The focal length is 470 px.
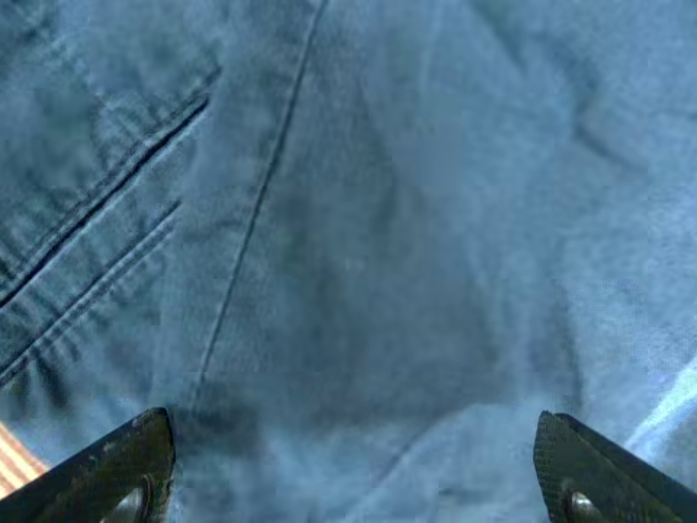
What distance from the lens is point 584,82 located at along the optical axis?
0.320ft

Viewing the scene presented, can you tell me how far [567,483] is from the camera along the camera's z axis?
0.265 feet

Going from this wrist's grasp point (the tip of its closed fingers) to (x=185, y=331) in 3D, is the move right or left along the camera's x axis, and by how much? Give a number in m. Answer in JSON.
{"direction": "left", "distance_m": 0.042}

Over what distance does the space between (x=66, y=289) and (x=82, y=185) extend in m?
0.024

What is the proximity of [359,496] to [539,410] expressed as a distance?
2.01 inches

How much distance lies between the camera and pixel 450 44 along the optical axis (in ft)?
0.313

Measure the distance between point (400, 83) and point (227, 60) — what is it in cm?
3.6

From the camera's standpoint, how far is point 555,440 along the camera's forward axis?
0.085 metres

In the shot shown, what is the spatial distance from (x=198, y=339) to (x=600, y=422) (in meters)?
0.101

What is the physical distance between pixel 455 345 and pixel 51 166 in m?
0.099

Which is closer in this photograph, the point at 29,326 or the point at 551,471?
the point at 551,471

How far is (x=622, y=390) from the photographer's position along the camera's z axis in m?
0.113

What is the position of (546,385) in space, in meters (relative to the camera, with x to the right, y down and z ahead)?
(0.049, 0.030, 0.113)

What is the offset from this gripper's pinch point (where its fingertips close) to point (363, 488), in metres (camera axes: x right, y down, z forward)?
(0.001, 0.024, 0.027)

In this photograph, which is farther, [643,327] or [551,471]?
[643,327]

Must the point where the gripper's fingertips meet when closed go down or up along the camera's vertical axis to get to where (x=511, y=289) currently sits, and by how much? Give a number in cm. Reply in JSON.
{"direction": "up", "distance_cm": 2.8}

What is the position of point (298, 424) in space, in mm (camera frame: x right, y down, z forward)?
(-12, 41, 118)

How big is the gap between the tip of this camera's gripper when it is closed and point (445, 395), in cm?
2.9

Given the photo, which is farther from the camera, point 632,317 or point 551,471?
point 632,317

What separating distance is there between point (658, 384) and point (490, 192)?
65 millimetres

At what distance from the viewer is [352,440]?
4.68 inches

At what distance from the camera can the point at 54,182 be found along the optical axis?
10.3 cm

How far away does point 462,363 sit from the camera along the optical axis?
0.112m

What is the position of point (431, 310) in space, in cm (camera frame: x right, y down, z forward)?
(2.0, 1.1, 10.9)

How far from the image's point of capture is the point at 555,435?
0.086 metres
